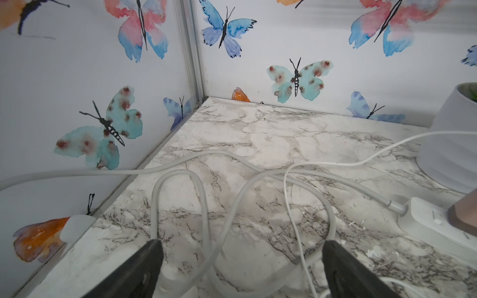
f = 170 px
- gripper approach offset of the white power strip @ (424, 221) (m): 0.077
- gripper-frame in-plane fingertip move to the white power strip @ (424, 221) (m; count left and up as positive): -0.215, -0.068
